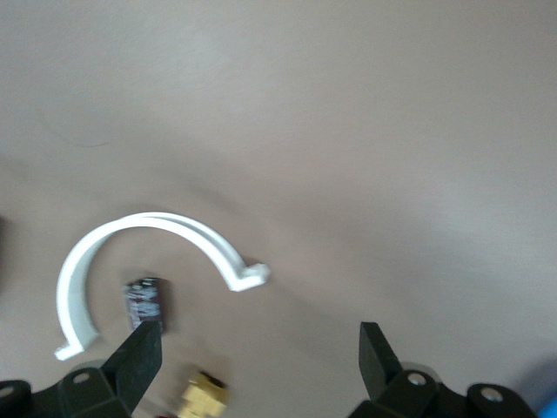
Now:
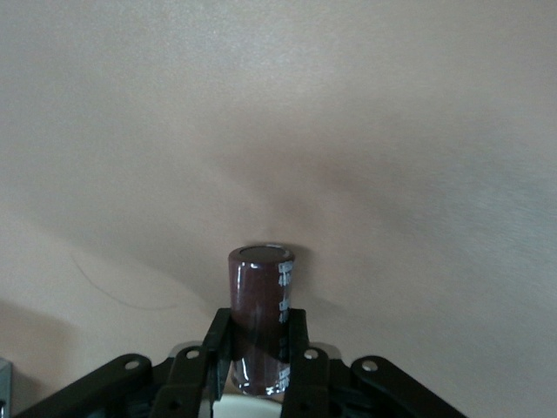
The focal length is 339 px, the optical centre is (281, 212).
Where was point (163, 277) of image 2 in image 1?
[98, 118]
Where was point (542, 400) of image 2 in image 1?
[347, 192]
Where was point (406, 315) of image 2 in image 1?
[257, 135]
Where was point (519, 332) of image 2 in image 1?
[326, 142]
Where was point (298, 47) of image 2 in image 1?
out of view
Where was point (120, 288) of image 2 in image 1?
[68, 130]
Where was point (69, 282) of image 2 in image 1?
[31, 128]
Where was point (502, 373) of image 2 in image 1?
[321, 174]
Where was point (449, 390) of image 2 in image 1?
[291, 192]
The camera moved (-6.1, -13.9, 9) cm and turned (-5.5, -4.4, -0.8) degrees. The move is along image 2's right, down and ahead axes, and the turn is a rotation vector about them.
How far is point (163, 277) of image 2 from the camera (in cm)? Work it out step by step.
Same point in image 1: (98, 118)
Lens distortion: small
Corrected for the turn = (98, 118) rotated by (5.5, 4.4, 0.8) degrees = (127, 84)
Shift in y = 84 - 277 = -193 px
Pixels from centre = 84 - 212 = -128 px
Depth = (focal length * move down - pixels from centre * move ahead) / shift = (339 * (-13.9) - (-128) * 9) / (-193) = (-4712.1 - (-1152)) / (-193) = -3560.1 / (-193) = 18.4 cm
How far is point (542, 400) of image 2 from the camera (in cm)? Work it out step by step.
Same point in image 1: (347, 192)
Lens distortion: small
Corrected for the turn = (347, 192) rotated by (5.5, 4.4, 0.8) degrees = (376, 160)
Shift in y = 160 - 400 = -240 px
Pixels from centre = 160 - 212 = -52 px
Depth = (focal length * move down - pixels from centre * move ahead) / shift = (339 * (-13.9) - (-52) * 9) / (-240) = (-4712.1 - (-468)) / (-240) = -4244.1 / (-240) = 17.7 cm
